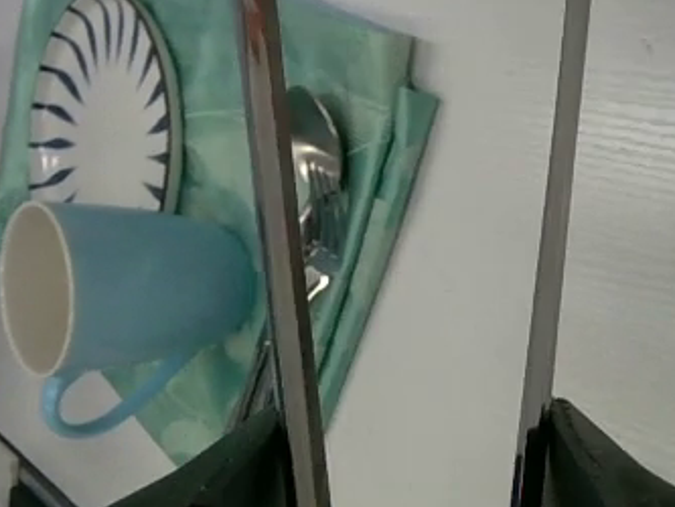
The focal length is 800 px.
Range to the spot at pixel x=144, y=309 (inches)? Its depth is about 15.3in.
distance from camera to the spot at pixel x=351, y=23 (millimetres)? It's 354mm away.
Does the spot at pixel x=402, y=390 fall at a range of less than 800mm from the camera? Yes.
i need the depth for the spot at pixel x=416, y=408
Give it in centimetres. It's about 34.8cm away.
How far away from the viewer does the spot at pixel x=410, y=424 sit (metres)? The camera is 0.350m from the spot at pixel x=410, y=424.
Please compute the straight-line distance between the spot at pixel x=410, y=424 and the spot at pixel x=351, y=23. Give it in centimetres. I get 17.6cm.
